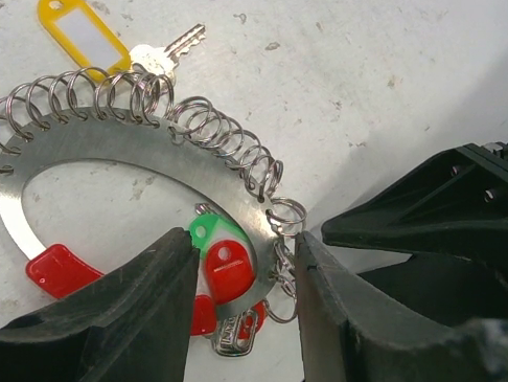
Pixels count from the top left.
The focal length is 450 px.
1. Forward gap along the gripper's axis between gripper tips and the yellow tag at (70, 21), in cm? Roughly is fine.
10
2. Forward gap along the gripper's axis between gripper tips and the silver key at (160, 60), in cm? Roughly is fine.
11
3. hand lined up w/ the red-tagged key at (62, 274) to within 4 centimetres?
no
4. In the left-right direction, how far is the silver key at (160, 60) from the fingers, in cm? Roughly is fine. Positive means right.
-4
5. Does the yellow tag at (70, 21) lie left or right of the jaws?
left
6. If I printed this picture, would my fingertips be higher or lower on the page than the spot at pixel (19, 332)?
higher
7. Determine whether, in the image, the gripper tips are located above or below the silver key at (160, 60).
below
